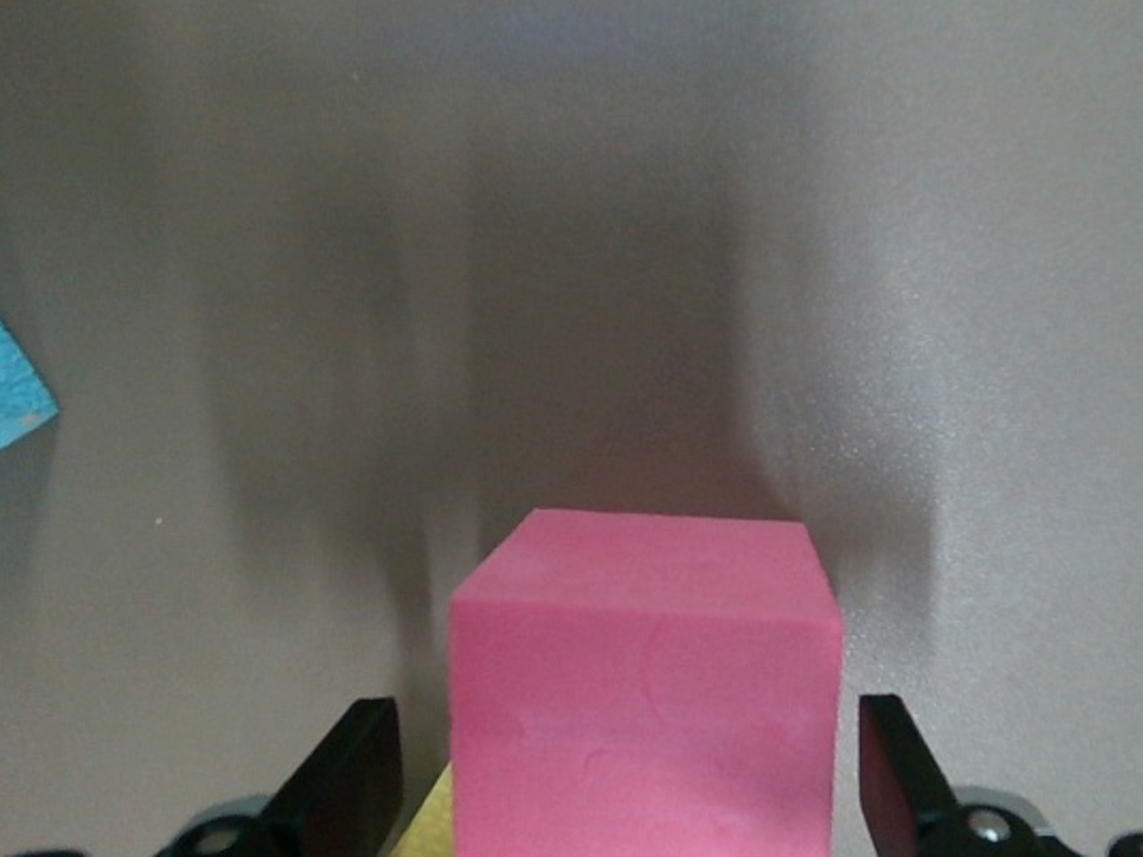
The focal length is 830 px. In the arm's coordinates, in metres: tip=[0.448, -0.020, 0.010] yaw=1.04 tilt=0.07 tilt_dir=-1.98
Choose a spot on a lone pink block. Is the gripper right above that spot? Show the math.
Lone pink block: at (638, 734)
Going straight down, the gripper lands at: (631, 717)
Error right in the image ≈ 0.007 m
Error up in the image ≈ 0.018 m, after correcting for the viewing angle (in raw pixels, the point is below the landing spot)
Image right, in the arm's axes = (cos(yaw), sin(yaw)) = (cos(1.04), sin(1.04)) = (0.506, 0.862)
Image up, in the arm's axes = (-sin(yaw), cos(yaw)) = (-0.862, 0.506)
Move = error right * image right + error up * image up = 0.007 * (0.506, 0.862) + 0.018 * (-0.862, 0.506) = (-0.012, 0.015) m
New position = tip + move = (0.448, -0.020) + (-0.012, 0.015) = (0.436, -0.005) m
Distance to move = sqrt((-0.012)^2 + 0.015^2) = 0.019 m
Lined up (within 0.02 m)? 0.019 < 0.02, so yes
